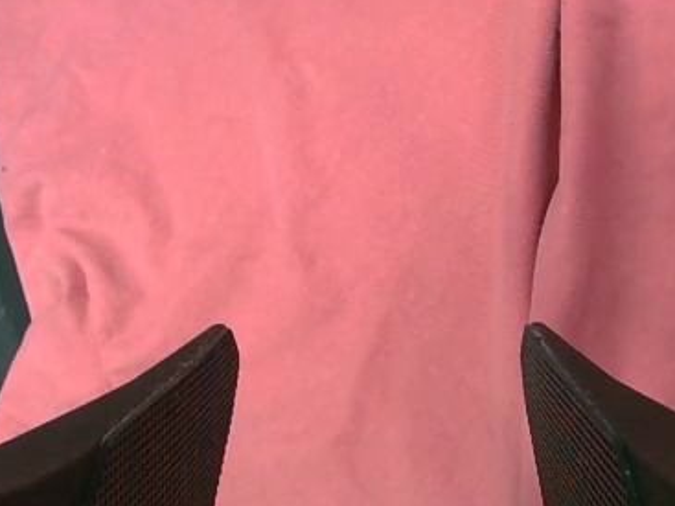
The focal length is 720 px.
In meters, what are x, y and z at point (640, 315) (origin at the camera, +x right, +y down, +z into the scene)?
(0.095, 0.020, 0.219)

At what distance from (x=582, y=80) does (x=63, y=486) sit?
19.9 centimetres

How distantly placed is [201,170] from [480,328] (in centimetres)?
14.8

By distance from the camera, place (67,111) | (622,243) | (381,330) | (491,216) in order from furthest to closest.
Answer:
(67,111) > (381,330) > (491,216) > (622,243)

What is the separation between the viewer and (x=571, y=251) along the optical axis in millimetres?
230

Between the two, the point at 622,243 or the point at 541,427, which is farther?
the point at 622,243

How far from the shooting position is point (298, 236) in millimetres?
297

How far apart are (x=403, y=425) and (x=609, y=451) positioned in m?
0.189

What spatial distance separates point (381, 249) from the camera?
274 mm

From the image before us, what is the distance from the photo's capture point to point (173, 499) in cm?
11.3

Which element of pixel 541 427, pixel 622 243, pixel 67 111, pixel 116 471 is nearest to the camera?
pixel 116 471

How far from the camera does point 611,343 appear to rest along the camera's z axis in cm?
22.4

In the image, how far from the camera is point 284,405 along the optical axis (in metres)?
0.302

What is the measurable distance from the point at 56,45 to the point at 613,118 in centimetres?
28.8

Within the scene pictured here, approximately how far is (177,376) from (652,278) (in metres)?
0.158

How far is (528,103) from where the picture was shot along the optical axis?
0.236 metres

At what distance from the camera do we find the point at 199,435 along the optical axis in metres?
0.127

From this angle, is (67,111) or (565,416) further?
(67,111)

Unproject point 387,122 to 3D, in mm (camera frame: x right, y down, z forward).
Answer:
(19, -49, 272)

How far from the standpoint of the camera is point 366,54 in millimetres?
277

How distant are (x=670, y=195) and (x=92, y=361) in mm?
267

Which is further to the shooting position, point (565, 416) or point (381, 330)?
point (381, 330)

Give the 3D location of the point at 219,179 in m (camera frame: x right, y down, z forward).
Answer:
(-0.051, -0.032, 0.321)
